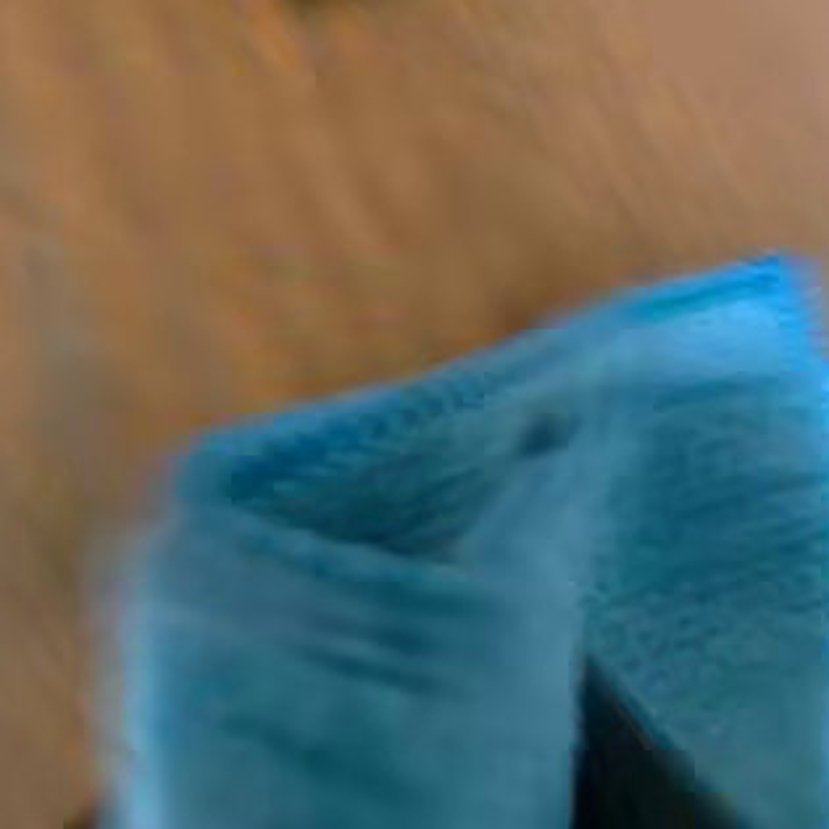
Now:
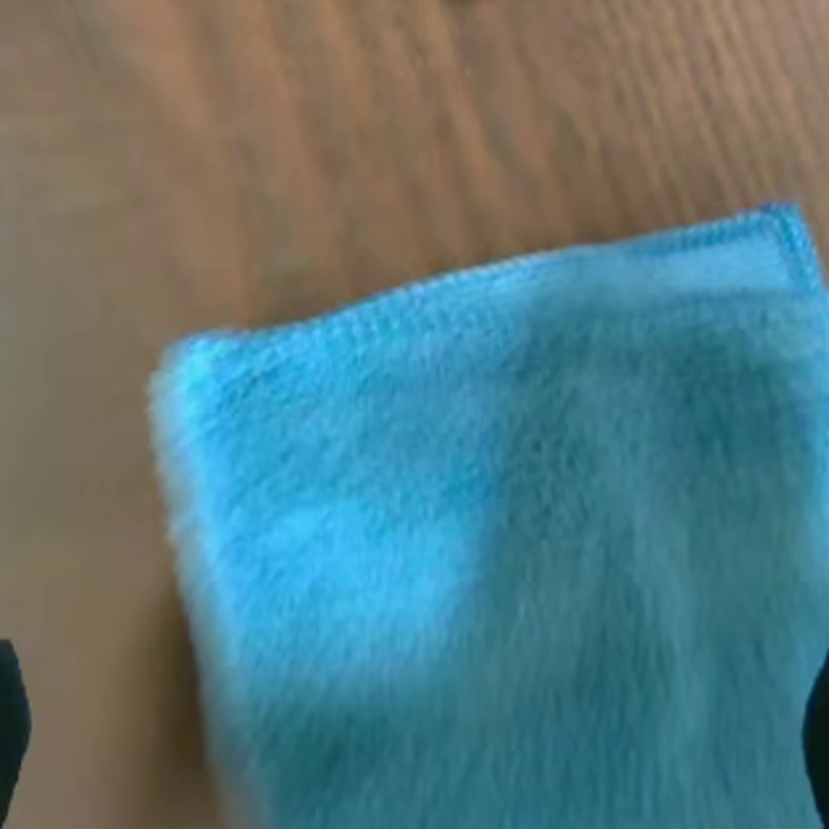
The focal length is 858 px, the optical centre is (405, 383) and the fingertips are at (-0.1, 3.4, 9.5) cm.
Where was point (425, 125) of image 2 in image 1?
[271, 165]
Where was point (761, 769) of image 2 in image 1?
out of view
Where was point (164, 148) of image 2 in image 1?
out of view
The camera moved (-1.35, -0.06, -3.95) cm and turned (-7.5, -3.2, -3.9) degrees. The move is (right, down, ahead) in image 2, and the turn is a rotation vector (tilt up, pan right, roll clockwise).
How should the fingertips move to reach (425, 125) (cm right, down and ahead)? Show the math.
In image 1: (271, 165)
Lens distortion: small
With the camera's turn undone = (271, 165) rotated by (7.5, 3.2, 3.9) degrees = (335, 35)
Disparity in x = 335 - 425 = -90 px
Pixels from centre = 335 - 405 = -70 px
Depth = (focal length * move right - pixels from centre * move ahead) / disparity = (858 * (-1.35) - (-70) * (-3.95)) / (-90) = (-1158.3 - 276.5) / (-90) = -1434.8 / (-90) = 15.9 cm
Right of the camera = (x - centre x) * depth / focal length = (425 - 405) * 15.9 / 858 = 0.4 cm
Down from the camera = (y - centre y) * depth / focal length = (125 - 383) * 15.9 / 858 = -4.8 cm
From the fingertips = (right, down, depth) - fingertips = (0.4, -4.8, 15.9) - (-0.1, 3.4, 9.5) = (0.5, -8.2, 6.4) cm
Would closing now pinch that exact spot? no
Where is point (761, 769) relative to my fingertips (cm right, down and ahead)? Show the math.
In image 1: out of view, so can't triangulate
Depth by eye: about 16.6 cm
Right of the camera: about 7.0 cm
Down from the camera: about 7.6 cm
From the fingertips = (right, down, depth) - fingertips = (7.0, 7.6, 16.6) - (-0.1, 3.4, 9.5) = (7.1, 4.2, 7.1) cm
Would closing now pinch that exact spot? no
